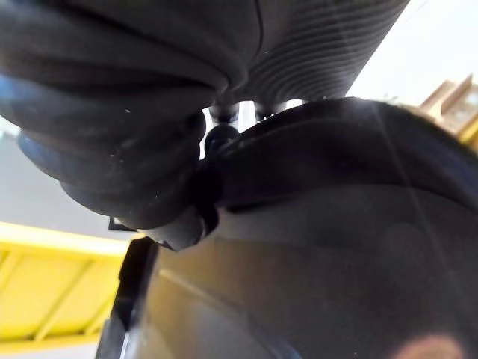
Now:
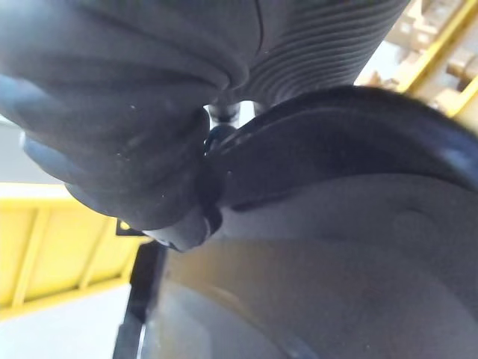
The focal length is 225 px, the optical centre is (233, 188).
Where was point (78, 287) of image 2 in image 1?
[32, 338]
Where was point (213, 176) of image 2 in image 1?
moved
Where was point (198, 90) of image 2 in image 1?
on the gripper
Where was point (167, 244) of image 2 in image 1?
on the gripper
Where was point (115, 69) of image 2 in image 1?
on the gripper
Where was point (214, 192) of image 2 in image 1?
moved
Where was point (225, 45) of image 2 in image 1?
on the gripper
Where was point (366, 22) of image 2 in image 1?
on the gripper
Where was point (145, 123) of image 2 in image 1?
on the gripper
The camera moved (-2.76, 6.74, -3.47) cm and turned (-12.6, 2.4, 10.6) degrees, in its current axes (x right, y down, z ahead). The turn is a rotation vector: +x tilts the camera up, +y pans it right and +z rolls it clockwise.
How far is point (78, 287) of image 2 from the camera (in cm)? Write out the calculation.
In image 1: (32, 338)
Lens distortion: too large to triangulate
Depth by eye ≈ 78.2 cm
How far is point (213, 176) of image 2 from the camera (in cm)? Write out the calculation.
In image 1: it moved, so can't triangulate
Depth by eye ≈ 8.6 cm
